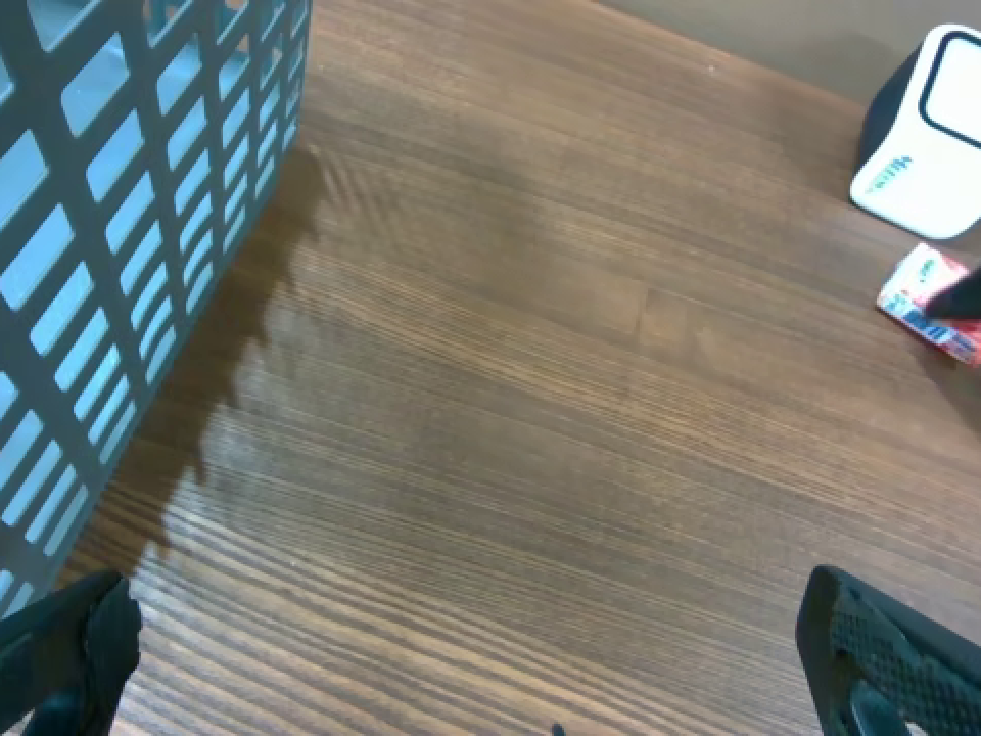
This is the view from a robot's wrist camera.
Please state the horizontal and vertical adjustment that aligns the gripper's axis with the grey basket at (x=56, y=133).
You'd move 8.9 centimeters to the left and 5.5 centimeters up.
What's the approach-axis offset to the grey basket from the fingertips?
It's 8.0 centimeters.
